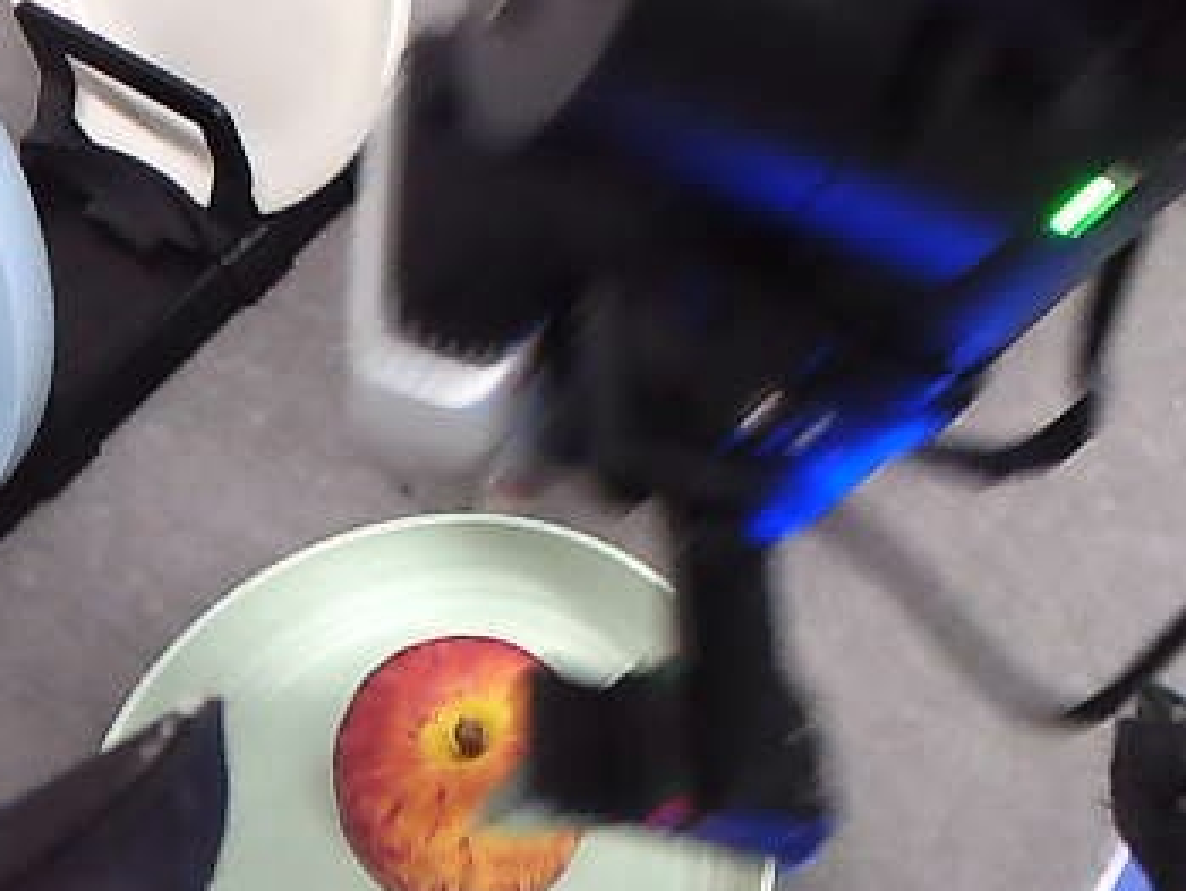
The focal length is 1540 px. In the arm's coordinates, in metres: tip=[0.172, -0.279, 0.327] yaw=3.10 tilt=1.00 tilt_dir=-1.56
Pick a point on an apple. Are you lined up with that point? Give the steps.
Apple: at (436, 719)
Spot straight below the gripper: below the image
Error right in the image ≈ -0.084 m
Error up in the image ≈ 0.127 m
Image right, in the arm's axes = (cos(yaw), sin(yaw)) = (cos(3.10), sin(3.10)) = (-0.999, 0.042)
Image up, in the arm's axes = (-sin(yaw), cos(yaw)) = (-0.042, -0.999)
Move = error right × image right + error up × image up = -0.084 × (-0.999, 0.042) + 0.127 × (-0.042, -0.999) = (0.079, -0.130) m
New position = tip + move = (0.172, -0.279) + (0.079, -0.130) = (0.251, -0.409) m
Length of the move = √(0.079² + (-0.130)²) = 0.152 m
Lined up (within 0.02 m)? 0.152 ≥ 0.02, so no
